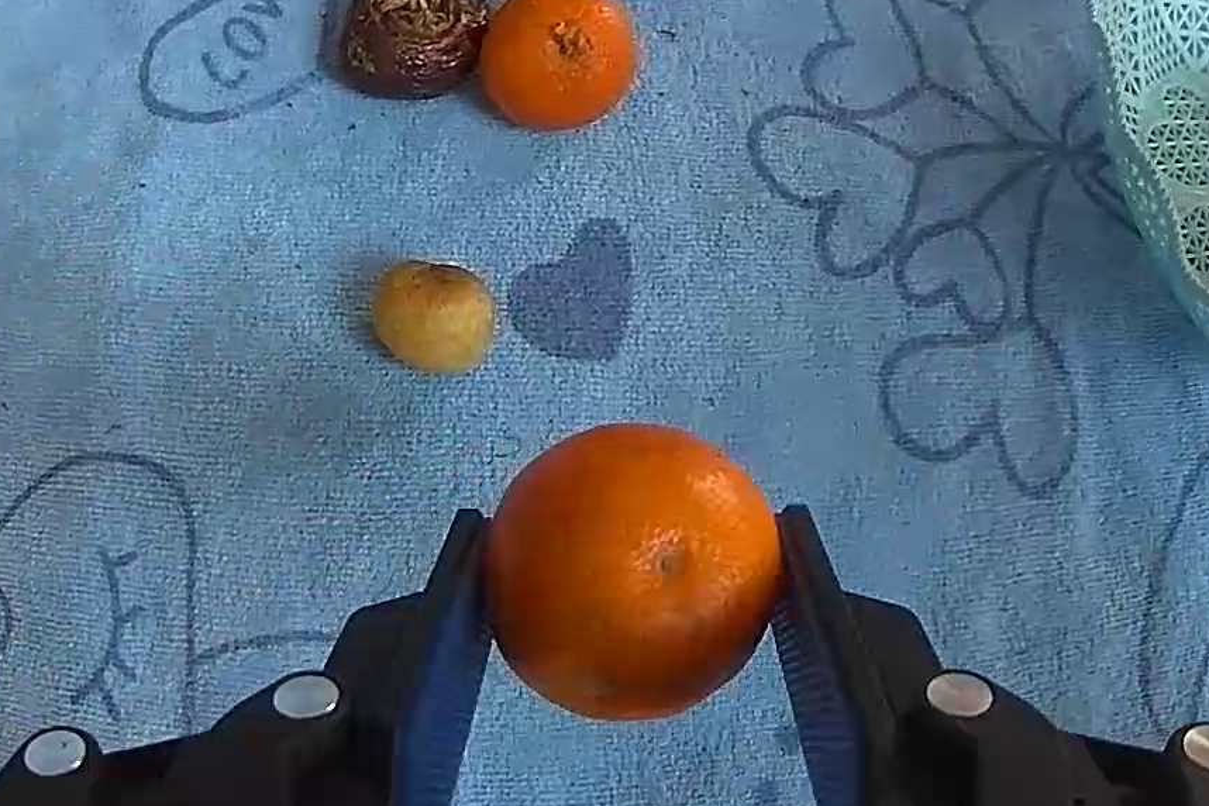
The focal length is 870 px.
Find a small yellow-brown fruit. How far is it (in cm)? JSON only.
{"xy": [431, 317], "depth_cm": 18.6}
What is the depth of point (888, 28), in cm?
25.3
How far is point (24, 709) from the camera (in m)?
0.15
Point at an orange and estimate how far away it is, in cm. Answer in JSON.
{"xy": [627, 553], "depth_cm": 9.7}
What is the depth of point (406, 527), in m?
0.19
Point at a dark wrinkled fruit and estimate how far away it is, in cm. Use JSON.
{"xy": [416, 26], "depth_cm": 20.9}
